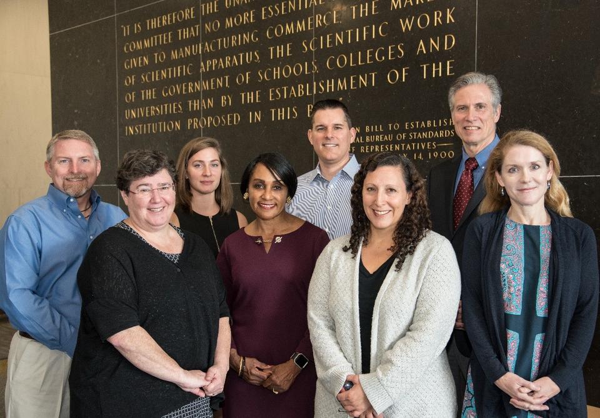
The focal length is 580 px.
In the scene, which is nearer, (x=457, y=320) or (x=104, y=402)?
(x=104, y=402)

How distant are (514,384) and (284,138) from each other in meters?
3.12

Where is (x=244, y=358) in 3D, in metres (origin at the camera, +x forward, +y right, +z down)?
(2.44, -0.23, 0.63)

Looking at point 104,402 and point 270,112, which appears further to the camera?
point 270,112

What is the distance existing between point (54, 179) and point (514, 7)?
2.71m

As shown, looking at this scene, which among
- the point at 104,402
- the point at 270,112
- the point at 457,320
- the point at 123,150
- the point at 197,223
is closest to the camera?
the point at 104,402

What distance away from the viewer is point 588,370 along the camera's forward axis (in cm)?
318

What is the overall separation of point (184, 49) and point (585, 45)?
364 cm

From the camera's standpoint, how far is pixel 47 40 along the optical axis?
24.3 feet

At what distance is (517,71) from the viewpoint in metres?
3.39

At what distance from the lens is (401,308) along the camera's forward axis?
1.99 m

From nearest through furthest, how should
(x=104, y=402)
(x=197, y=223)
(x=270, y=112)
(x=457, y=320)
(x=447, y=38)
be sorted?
(x=104, y=402) < (x=457, y=320) < (x=197, y=223) < (x=447, y=38) < (x=270, y=112)

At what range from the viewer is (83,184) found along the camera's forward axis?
2682 mm

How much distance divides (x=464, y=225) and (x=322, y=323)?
0.86 m

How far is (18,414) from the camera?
8.46ft

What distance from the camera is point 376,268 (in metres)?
2.12

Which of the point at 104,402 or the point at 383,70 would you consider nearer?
the point at 104,402

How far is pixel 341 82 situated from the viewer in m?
4.29

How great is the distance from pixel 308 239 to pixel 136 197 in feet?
2.53

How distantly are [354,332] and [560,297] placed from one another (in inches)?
28.0

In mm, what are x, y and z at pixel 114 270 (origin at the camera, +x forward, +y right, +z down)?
(1945, -627, 207)

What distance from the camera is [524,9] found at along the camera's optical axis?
334cm

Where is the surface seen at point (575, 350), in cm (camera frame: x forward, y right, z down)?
(196, 94, 48)
